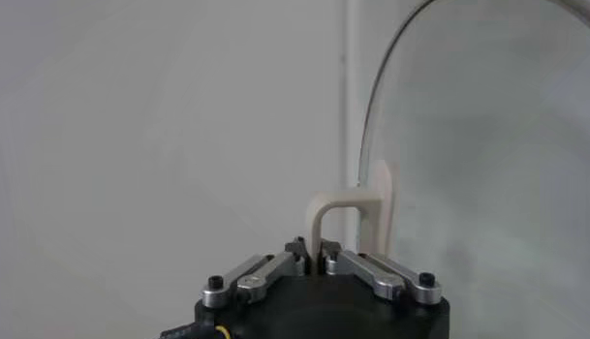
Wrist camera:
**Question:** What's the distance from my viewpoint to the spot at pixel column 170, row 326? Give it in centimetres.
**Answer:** about 55 centimetres

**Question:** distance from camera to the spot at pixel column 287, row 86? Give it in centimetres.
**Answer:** about 48 centimetres

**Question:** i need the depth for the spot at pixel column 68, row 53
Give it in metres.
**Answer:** about 0.42 metres

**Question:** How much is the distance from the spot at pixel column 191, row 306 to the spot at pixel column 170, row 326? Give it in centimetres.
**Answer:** about 5 centimetres

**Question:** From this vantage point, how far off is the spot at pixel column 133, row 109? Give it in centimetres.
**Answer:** about 45 centimetres

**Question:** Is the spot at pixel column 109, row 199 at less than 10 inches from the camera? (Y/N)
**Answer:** N

